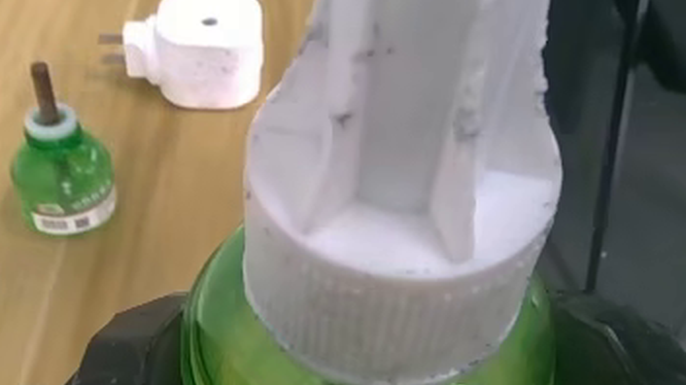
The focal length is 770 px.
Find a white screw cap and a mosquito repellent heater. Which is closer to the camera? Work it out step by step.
White screw cap: pixel (412, 123), depth ≈ 5.6 cm
Mosquito repellent heater: pixel (201, 47), depth ≈ 38.8 cm
Depths: 5.6 < 38.8
Answer: white screw cap
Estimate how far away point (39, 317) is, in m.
0.317
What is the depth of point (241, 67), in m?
0.399
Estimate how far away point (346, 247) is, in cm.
6.0
